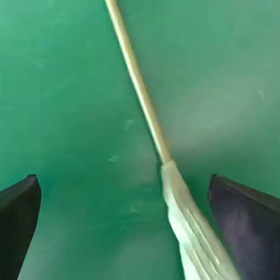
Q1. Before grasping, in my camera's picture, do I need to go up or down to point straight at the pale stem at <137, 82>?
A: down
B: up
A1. B

